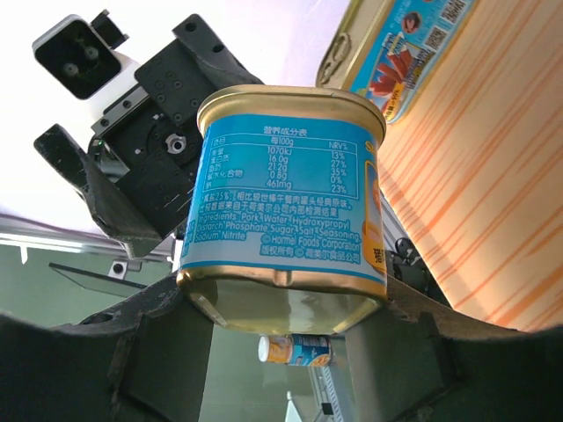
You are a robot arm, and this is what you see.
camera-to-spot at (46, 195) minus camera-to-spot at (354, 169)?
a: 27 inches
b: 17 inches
a
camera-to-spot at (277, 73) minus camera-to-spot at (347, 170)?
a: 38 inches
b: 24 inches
b
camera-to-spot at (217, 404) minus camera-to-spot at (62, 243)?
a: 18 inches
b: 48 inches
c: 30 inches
b
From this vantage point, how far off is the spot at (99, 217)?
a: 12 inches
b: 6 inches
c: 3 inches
b
